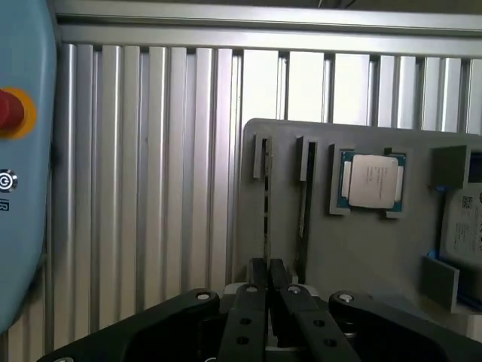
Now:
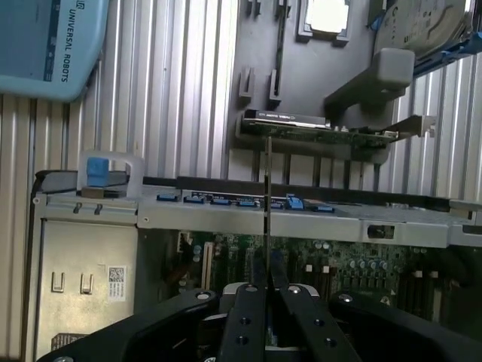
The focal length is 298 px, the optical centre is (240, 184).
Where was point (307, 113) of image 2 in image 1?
hidden
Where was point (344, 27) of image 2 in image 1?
[398, 198]
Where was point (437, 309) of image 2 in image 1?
out of view
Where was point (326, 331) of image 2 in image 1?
on the gripper
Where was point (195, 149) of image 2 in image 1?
out of view
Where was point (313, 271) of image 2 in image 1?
out of view
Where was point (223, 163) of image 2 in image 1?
out of view
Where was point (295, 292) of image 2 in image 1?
on the gripper
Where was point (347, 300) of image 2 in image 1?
on the gripper
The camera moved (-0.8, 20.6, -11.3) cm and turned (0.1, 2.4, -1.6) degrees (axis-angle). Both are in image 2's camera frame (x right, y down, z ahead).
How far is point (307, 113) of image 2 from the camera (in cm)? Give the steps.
Same point in image 1: hidden, so can't triangulate
Depth ≈ 37.1 cm
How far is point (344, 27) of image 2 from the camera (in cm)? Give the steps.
Same point in image 1: (398, 198)
Lens distortion: small
Without the rotation = (398, 198) rotated by (-0.1, -2.4, 1.6) degrees = (382, 202)
Shift in y = 202 − 27 = 175 px
Pixels from centre = 202 − 184 = 18 px
Depth = (focal length × move down − pixels from centre × move ahead) / shift = (298 × 20.6 − 18 × (-11.3)) / 175 = (6138.8 − (-203.4)) / 175 = 6342.2 / 175 = 36.2 cm
